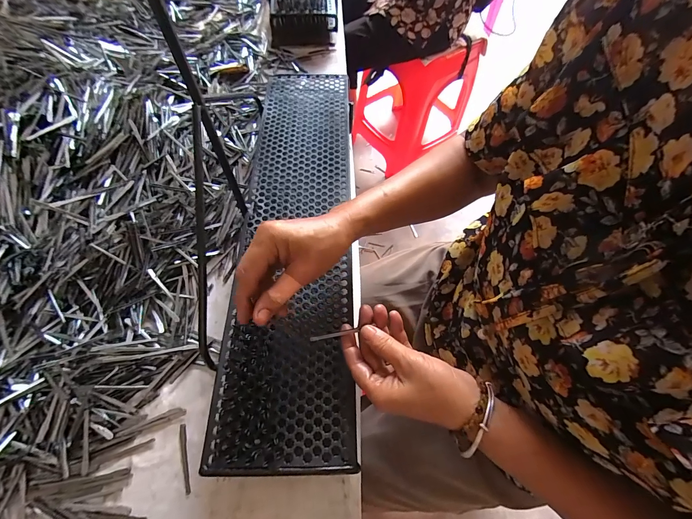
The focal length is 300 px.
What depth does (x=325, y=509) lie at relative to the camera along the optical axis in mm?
313

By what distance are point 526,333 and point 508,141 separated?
0.614 ft

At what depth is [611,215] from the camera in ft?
0.689

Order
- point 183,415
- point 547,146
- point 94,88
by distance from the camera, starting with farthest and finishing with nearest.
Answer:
point 94,88 → point 183,415 → point 547,146

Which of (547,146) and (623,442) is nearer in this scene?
(623,442)

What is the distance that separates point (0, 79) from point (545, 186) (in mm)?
678

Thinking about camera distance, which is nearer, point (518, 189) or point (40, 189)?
point (518, 189)

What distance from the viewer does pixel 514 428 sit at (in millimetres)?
250

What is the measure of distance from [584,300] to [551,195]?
0.078 m

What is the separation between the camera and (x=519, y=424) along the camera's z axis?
9.96 inches

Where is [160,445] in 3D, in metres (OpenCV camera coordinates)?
(-0.206, 0.206, 0.339)

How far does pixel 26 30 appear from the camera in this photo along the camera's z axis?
531mm

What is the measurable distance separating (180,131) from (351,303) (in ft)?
1.350

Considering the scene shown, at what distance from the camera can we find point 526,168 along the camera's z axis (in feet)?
0.881

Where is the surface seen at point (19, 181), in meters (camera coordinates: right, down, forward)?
(-0.421, -0.100, 0.393)

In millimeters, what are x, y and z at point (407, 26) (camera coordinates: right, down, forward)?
(180, -685, 896)

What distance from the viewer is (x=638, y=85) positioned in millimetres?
188

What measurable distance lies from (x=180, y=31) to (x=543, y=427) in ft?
3.239

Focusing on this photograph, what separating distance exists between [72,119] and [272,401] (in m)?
0.474

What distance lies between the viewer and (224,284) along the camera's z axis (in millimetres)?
429

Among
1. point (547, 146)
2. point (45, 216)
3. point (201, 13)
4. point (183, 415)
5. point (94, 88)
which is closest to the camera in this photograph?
point (547, 146)

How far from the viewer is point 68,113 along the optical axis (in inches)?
16.93

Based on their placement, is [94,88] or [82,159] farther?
[94,88]
